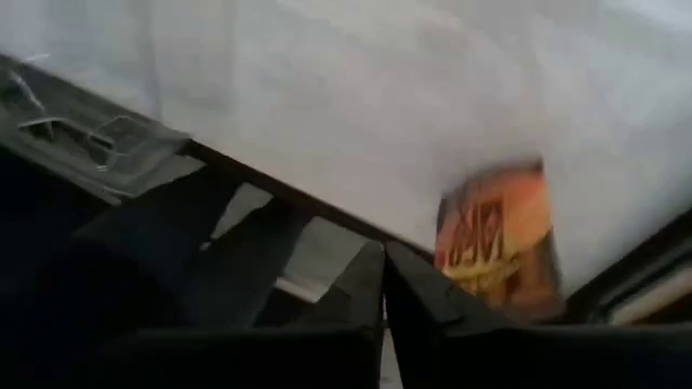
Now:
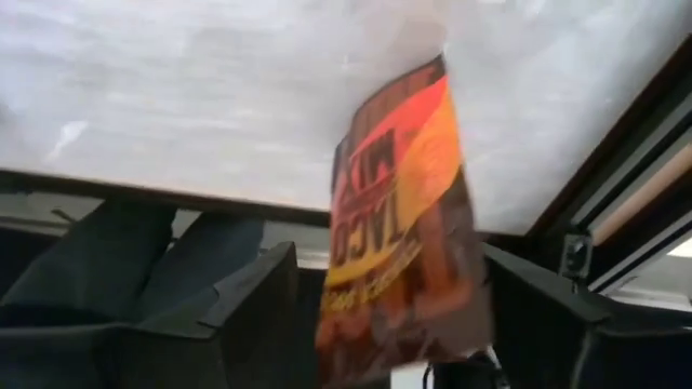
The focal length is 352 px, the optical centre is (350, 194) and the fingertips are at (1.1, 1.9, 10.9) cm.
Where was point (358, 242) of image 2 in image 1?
[470, 256]
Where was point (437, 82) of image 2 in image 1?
[536, 176]
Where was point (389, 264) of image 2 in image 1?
[495, 273]
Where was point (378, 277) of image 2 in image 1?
[485, 278]
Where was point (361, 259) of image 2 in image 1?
[472, 267]
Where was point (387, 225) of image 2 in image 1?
[494, 251]
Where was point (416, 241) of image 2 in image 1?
[517, 264]
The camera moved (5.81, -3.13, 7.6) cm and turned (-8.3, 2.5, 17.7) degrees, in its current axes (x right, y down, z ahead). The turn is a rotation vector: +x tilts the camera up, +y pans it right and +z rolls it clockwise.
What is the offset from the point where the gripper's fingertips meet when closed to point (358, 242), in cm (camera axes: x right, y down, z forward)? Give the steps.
Same point in image 1: (470, 256)
Lens distortion: small
Without the rotation = (470, 256) rotated by (8.3, -2.5, -17.7) degrees = (458, 169)
Shift in x = 458 - 358 = 100 px
Pixels from centre = 458 - 350 = 108 px
Depth = (focal length * move right - pixels from centre * move ahead) / shift = (352 * 5.81 - 108 * 7.6) / 100 = (2045.12 - 820.8) / 100 = 1224.32 / 100 = 12.2 cm
Right of the camera = (x - centre x) * depth / focal length = (358 - 350) * 12.2 / 352 = 0.3 cm
Down from the camera = (y - centre y) * depth / focal length = (242 - 194) * 12.2 / 352 = 1.7 cm
From the fingertips = (right, down, depth) - fingertips = (0.3, 1.7, 12.2) - (1.1, 1.9, 10.9) = (-0.8, -0.2, 1.3) cm
Is that point where the fingertips would close? maybe
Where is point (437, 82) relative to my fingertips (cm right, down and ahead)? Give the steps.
Same point in image 1: (536, 176)
Lens distortion: small
Without the rotation = (536, 176) rotated by (8.3, -2.5, -17.7) degrees = (500, 71)
Shift in x = 500 - 437 = 63 px
Pixels from centre = 500 - 350 = 150 px
Depth = (focal length * move right - pixels from centre * move ahead) / shift = (352 * 5.81 - 150 * 7.6) / 63 = (2045.12 - 1140) / 63 = 905.12 / 63 = 14.4 cm
Right of the camera = (x - centre x) * depth / focal length = (437 - 350) * 14.4 / 352 = 3.6 cm
Down from the camera = (y - centre y) * depth / focal length = (82 - 194) * 14.4 / 352 = -4.6 cm
From the fingertips = (right, down, depth) - fingertips = (3.6, -4.6, 14.4) - (1.1, 1.9, 10.9) = (2.5, -6.5, 3.5) cm
Is that point where the fingertips would close? no
